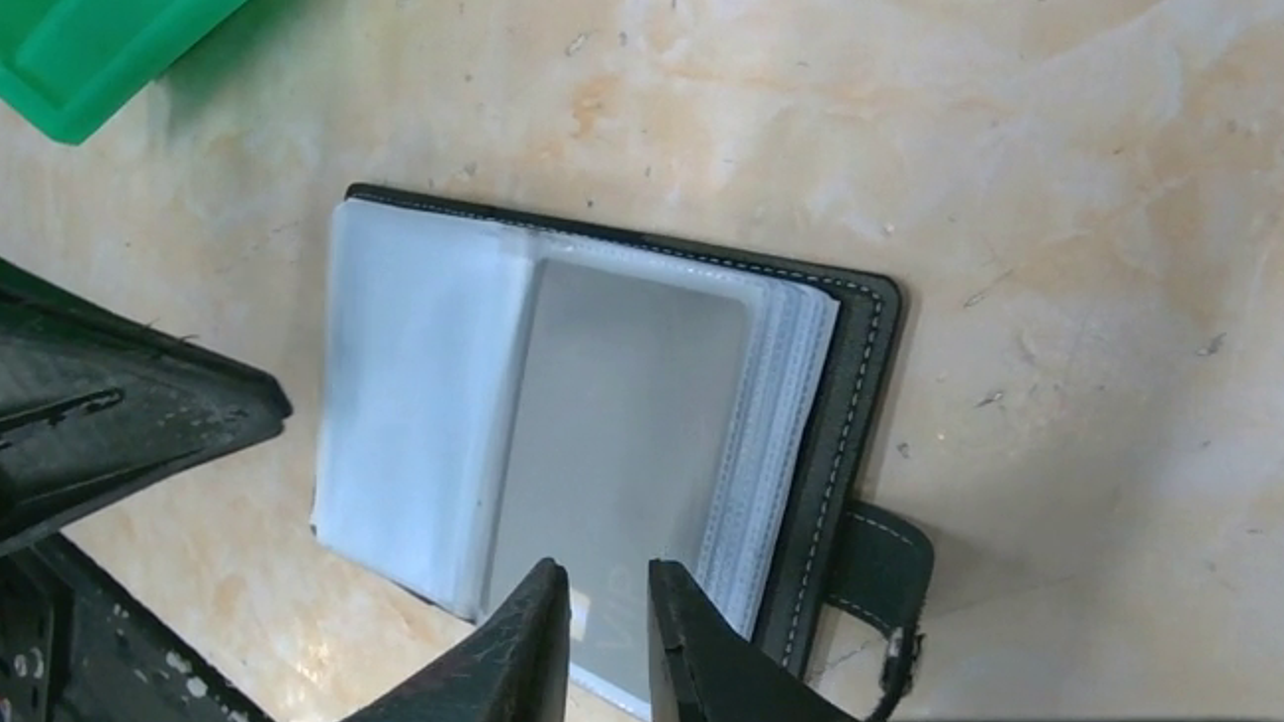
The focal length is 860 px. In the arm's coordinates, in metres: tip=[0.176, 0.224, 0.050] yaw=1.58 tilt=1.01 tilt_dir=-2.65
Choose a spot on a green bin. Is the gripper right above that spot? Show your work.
Green bin: pixel (64, 40)
Where the gripper would land: (723, 551)
Offset right in the picture ≈ -0.195 m
Offset up in the picture ≈ 0.141 m
Picture right, in the arm's axes = (cos(yaw), sin(yaw)) = (cos(1.58), sin(1.58)) = (-0.009, 1.000)
Picture up, in the arm's axes = (-sin(yaw), cos(yaw)) = (-1.000, -0.009)
Move = offset right × picture right + offset up × picture up = -0.195 × (-0.009, 1.000) + 0.141 × (-1.000, -0.009) = (-0.139, -0.196) m
Goal = tip + move = (0.176, 0.224) + (-0.139, -0.196) = (0.037, 0.028) m
Length of the move = √((-0.139)² + (-0.196)²) = 0.240 m
Lined up (within 0.02 m)? 0.240 ≥ 0.02, so no
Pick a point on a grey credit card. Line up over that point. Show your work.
Grey credit card: pixel (630, 382)
Where the gripper would land: (723, 551)
Offset right in the picture ≈ -0.015 m
Offset up in the picture ≈ 0.035 m
Picture right, in the arm's axes = (cos(yaw), sin(yaw)) = (cos(1.58), sin(1.58)) = (-0.009, 1.000)
Picture up, in the arm's axes = (-sin(yaw), cos(yaw)) = (-1.000, -0.009)
Move = offset right × picture right + offset up × picture up = -0.015 × (-0.009, 1.000) + 0.035 × (-1.000, -0.009) = (-0.035, -0.015) m
Goal = tip + move = (0.176, 0.224) + (-0.035, -0.015) = (0.141, 0.209) m
Length of the move = √((-0.035)² + (-0.015)²) = 0.038 m
Lined up already (within 0.02 m)? 0.038 ≥ 0.02, so no
